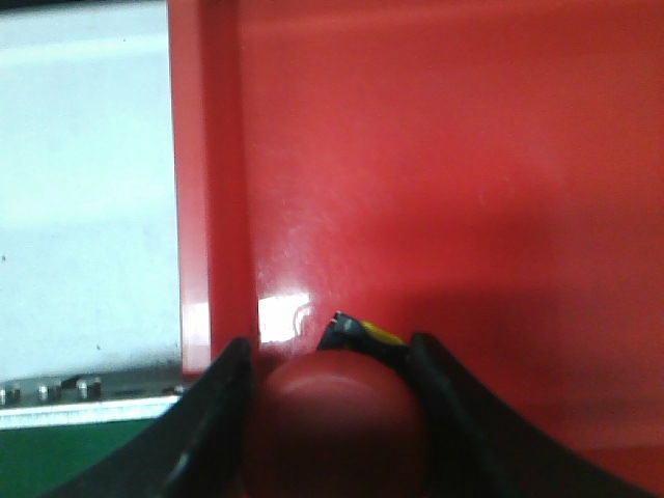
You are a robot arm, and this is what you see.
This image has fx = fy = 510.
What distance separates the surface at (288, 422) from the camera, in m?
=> I'd estimate 0.090 metres.
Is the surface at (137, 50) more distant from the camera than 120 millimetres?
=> Yes
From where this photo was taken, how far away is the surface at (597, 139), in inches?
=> Close to 9.1 inches.
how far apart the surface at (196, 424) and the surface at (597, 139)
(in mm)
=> I'd say 221 millimetres.
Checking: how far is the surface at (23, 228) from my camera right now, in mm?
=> 245 millimetres, roughly.
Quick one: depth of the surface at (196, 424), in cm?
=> 7.8 centimetres.
